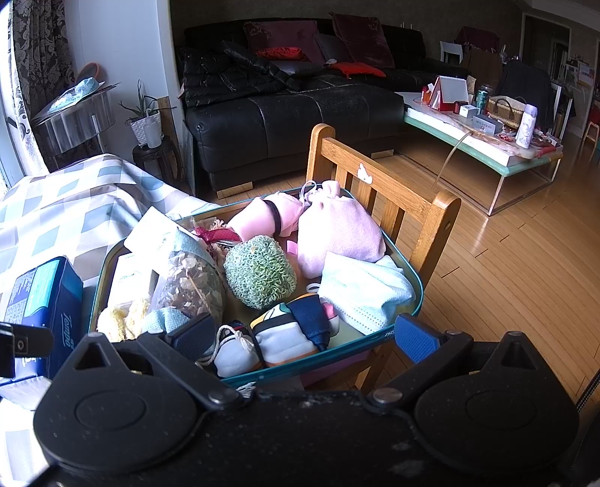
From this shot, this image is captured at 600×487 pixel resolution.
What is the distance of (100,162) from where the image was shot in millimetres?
557

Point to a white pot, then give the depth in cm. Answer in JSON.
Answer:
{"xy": [140, 123], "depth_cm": 88.4}

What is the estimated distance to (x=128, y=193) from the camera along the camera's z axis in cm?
45.3

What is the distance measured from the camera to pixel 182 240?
215mm

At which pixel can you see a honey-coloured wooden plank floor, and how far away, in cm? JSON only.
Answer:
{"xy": [517, 262], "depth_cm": 79.2}

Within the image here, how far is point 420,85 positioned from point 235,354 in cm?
234.8

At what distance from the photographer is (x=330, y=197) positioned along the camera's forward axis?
0.30 meters

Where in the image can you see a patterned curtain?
[27, 56]

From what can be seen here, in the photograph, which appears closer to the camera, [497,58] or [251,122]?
[251,122]

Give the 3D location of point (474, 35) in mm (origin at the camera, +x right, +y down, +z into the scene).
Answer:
(2180, -2767, 2355)

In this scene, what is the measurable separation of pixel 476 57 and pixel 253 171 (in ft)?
10.32

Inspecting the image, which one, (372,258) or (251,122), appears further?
(251,122)

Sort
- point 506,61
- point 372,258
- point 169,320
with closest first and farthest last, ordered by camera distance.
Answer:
point 169,320, point 372,258, point 506,61

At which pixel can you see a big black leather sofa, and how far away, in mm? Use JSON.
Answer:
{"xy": [293, 109], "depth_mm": 974}

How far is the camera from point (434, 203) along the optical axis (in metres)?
0.23

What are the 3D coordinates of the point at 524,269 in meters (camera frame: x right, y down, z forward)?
(0.762, 0.079, 0.765)

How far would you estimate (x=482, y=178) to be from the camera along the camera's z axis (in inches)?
46.89

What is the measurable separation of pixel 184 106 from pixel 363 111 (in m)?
0.79

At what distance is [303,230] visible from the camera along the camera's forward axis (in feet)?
0.90

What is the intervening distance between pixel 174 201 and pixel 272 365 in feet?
1.50

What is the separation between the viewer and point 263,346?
0.576 feet
